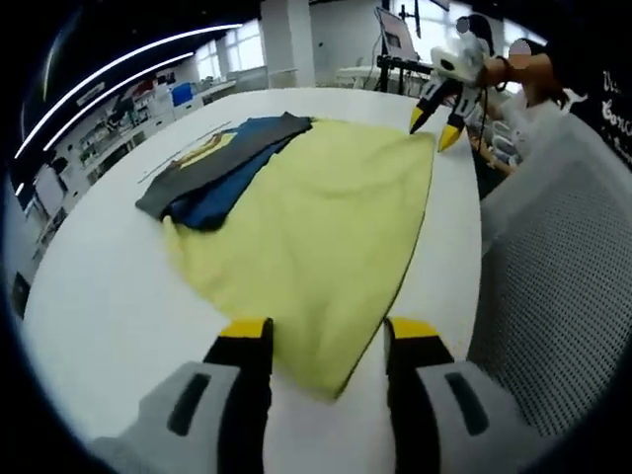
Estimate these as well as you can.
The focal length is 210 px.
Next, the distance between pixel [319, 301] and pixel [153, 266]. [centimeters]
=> ~18.2 cm
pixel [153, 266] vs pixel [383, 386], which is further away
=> pixel [153, 266]
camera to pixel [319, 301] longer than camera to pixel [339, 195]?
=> no
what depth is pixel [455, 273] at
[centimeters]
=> ~14.3 cm
